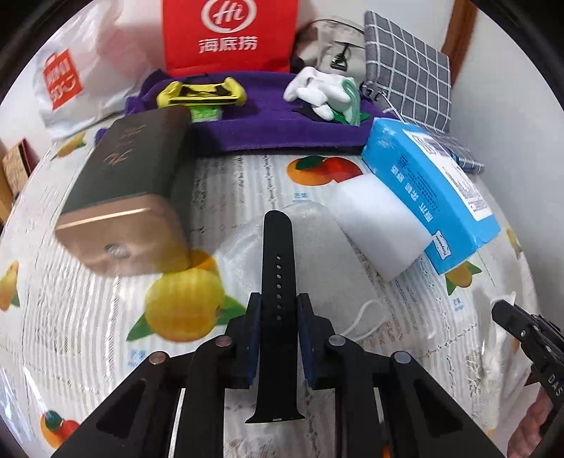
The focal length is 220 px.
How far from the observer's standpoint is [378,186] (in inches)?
6.02

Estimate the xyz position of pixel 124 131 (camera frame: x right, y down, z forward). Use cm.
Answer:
(-11.3, -8.3, 11.3)

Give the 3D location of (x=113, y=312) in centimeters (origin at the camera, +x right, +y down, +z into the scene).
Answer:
(-11.0, 4.5, 10.9)

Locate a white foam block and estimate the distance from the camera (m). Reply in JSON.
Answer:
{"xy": [377, 226], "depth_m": 0.140}

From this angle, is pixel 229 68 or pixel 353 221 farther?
pixel 229 68

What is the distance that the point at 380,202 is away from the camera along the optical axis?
0.144 meters

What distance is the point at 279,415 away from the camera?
81 mm

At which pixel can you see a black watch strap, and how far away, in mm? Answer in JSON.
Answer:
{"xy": [277, 268], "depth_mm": 130}

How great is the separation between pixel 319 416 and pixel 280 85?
1.387ft

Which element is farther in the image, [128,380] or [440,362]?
[440,362]

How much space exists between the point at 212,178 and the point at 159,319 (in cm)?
12.3

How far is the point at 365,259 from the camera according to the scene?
0.154 meters

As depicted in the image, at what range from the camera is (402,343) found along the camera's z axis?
121 mm

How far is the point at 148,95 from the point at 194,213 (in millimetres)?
226

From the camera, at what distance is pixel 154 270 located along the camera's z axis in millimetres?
124

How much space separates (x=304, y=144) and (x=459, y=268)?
200 mm

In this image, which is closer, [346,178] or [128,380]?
[128,380]

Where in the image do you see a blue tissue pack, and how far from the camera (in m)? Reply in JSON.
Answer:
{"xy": [434, 197], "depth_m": 0.141}

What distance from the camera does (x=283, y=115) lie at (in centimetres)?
25.1

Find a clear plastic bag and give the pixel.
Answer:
(314,226)

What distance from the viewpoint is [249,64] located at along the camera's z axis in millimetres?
277

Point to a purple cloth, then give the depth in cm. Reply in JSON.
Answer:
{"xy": [268, 130], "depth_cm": 17.9}
